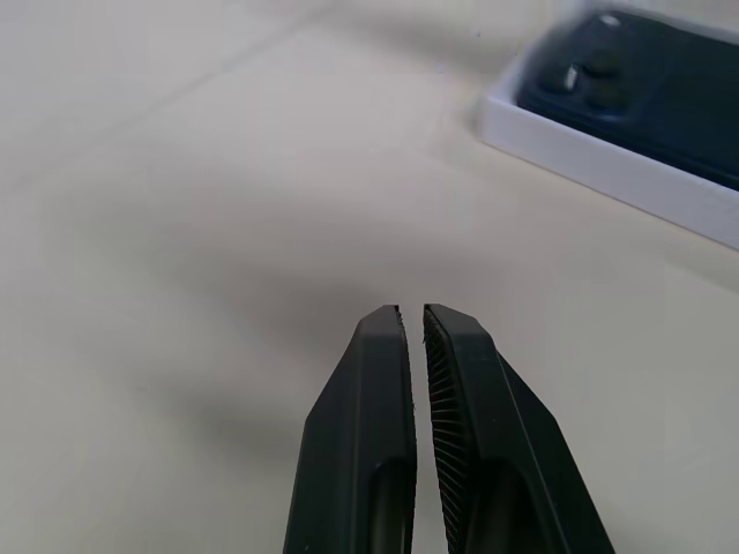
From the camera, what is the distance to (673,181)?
16.3 centimetres

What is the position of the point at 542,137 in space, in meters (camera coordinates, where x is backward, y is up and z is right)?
(-0.180, 0.058, 0.068)

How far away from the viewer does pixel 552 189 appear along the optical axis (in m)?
0.182

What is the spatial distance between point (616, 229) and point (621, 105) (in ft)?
0.173

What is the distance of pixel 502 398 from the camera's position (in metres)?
0.066

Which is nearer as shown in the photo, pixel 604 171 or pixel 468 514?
pixel 468 514

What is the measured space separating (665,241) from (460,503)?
0.492 feet

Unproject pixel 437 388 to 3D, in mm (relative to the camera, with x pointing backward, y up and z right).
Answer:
(-79, -19, 11)

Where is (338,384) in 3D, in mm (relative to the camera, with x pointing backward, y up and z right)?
(-71, -16, -5)

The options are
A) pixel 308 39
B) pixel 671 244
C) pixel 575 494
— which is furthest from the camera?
pixel 308 39

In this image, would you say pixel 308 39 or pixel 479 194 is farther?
pixel 308 39

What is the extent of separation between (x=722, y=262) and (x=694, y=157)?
0.040m

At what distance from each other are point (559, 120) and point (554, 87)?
0.056 feet

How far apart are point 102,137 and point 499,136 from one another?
0.590 ft

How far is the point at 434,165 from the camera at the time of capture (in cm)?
19.0

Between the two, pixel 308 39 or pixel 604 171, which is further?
pixel 308 39

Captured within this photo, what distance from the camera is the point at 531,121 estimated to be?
179 mm

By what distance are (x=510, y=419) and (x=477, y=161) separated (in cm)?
14.8

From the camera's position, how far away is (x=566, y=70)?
19.1cm

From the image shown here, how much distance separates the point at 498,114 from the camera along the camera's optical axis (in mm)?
184

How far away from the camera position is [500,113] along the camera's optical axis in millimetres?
184

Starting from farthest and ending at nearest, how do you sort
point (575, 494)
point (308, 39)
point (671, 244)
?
1. point (308, 39)
2. point (671, 244)
3. point (575, 494)

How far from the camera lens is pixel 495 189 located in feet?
0.598
